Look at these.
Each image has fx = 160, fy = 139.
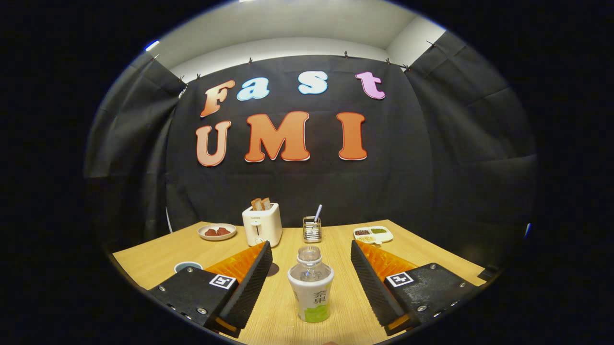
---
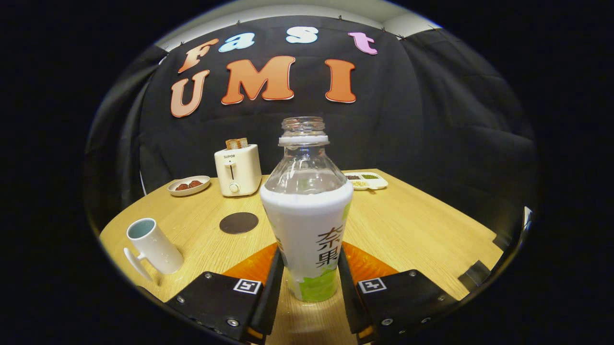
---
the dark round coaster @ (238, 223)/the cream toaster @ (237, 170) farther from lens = cream toaster
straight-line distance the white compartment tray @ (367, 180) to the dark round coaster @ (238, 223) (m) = 0.413
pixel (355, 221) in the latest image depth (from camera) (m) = 0.320
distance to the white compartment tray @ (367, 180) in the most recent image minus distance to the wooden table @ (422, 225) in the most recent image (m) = 0.227
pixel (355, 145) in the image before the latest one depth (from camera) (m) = 0.762
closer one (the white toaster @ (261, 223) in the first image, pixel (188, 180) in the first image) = white toaster @ (261, 223) in the first image
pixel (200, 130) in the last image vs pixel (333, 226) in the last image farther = pixel (200, 130) in the last image
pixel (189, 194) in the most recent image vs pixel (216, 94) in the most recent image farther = pixel (216, 94) in the most recent image
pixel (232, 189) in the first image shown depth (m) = 0.793
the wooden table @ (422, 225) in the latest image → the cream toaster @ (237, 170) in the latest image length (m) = 0.496
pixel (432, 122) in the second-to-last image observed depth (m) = 0.691
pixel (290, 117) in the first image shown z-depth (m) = 0.770
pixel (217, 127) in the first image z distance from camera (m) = 0.801
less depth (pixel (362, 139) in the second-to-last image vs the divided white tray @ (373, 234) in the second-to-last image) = divided white tray @ (373, 234) in the second-to-last image
